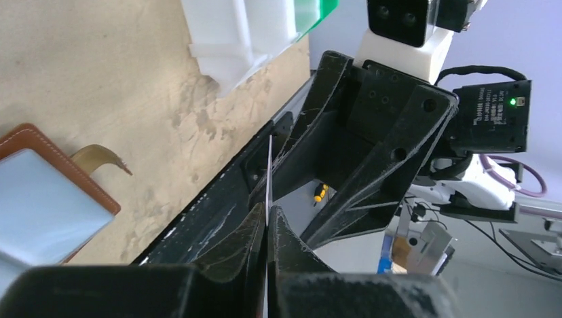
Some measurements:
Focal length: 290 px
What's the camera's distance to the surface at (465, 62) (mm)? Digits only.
579
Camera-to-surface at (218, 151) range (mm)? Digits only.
417
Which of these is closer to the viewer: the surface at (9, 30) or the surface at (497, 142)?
surface at (9, 30)
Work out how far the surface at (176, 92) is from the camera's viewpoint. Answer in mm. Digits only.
326
